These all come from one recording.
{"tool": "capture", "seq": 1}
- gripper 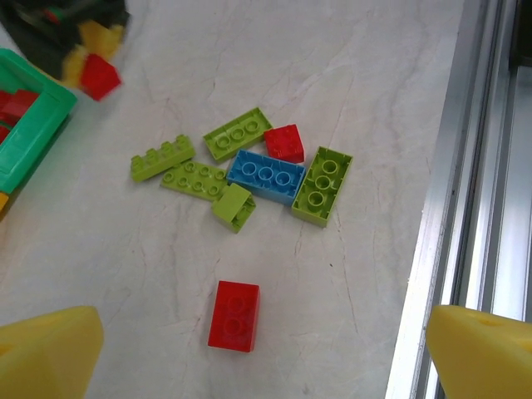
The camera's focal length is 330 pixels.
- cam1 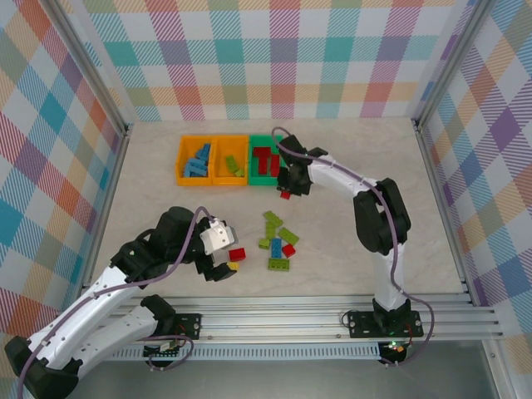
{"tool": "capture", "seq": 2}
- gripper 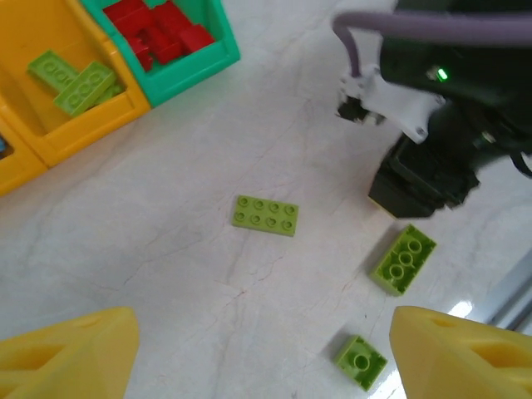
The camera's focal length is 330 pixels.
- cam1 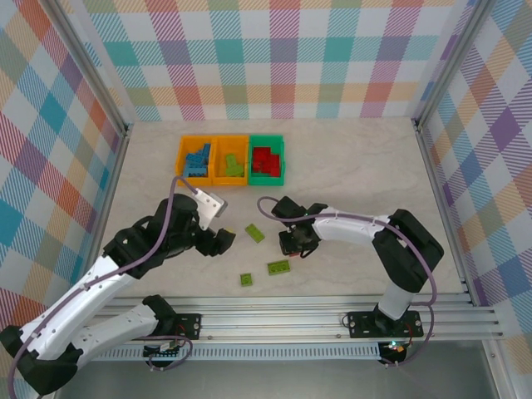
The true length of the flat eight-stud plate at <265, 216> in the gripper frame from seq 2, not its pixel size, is 6.5 centimeters.
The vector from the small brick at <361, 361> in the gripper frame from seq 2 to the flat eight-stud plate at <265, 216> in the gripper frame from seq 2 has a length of 15.5 centimeters.
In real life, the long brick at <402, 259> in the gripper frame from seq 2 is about 6.7 centimeters long.
